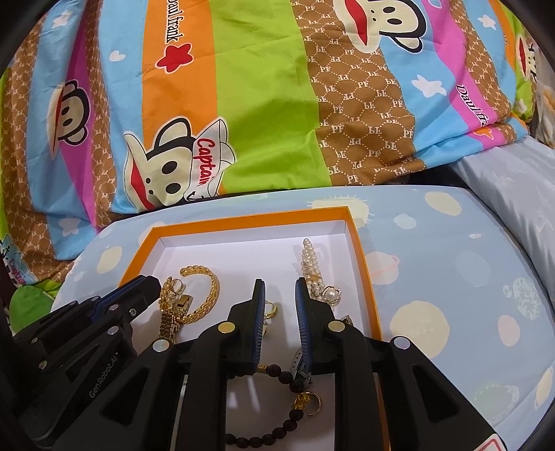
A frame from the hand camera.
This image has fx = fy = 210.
1. Looking at this photo, what's the depth of the surface at (182, 317)? Answer in cm. Tell me briefly.
I'd estimate 15.4 cm.
2. Tell me: the surface at (421, 229) or the surface at (240, 125), which is nearer the camera? Tell me briefly.
It's the surface at (421, 229).
3. what depth is the surface at (309, 285) at
Answer in cm. Tell me briefly.
The surface at (309, 285) sits about 15.0 cm away.
